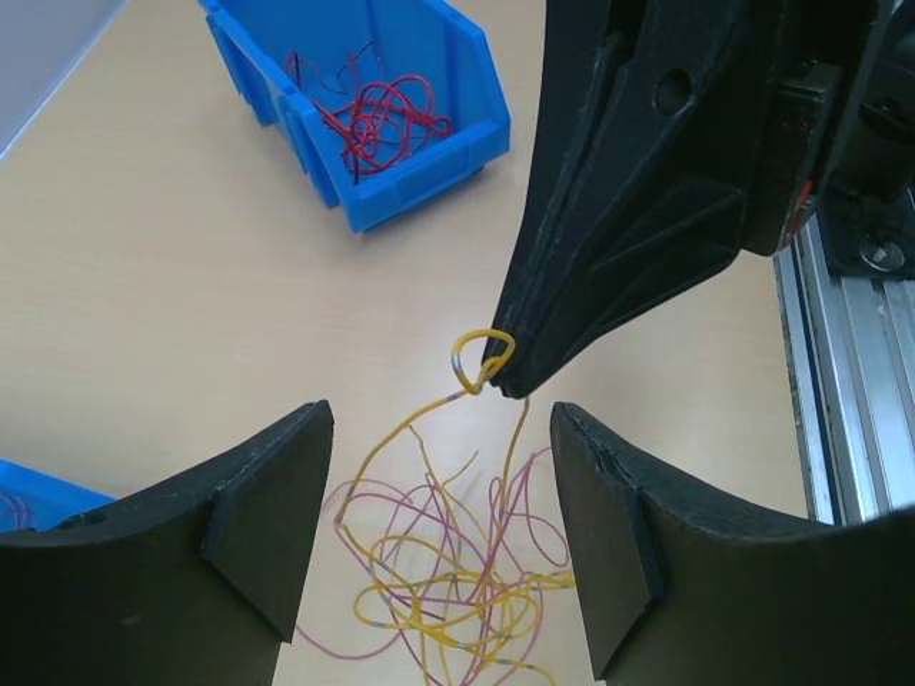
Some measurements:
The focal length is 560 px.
Q: Along the approach direction, how far must the gripper still advance to reach the divided blue bin at (418, 36)?
(A) 805 millimetres
(B) 423 millimetres
(C) 222 millimetres
(D) 117 millimetres
A: (B) 423 millimetres
Q: Is the divided blue bin at (418, 36) leftward or rightward of the gripper?
(A) left
(B) right
A: (A) left
